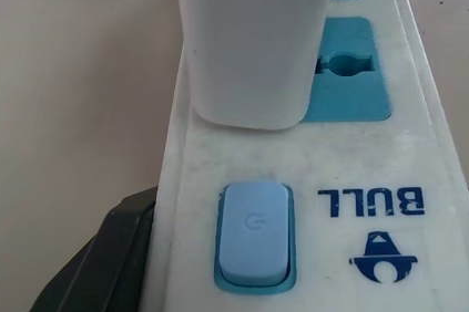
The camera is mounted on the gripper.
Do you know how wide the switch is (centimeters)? 1.2
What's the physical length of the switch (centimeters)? 1.8
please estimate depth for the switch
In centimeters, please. 7.4
